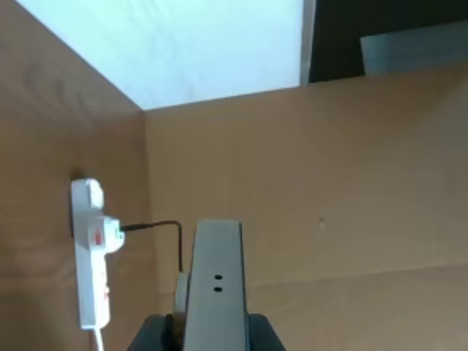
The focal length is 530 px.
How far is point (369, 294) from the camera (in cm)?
104.3
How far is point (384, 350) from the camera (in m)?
1.021
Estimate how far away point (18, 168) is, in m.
0.609
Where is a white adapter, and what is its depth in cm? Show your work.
Position in the image: (98, 228)
Endpoints: (94, 181), (106, 324)
Apparent size = sqrt((106 - 94)^2 + (324 - 181)^2) = 144 px
True size ≈ 20.2 cm
Depth = focal length * true size / apparent size = 530 * 20.2 / 144 = 74.3 cm
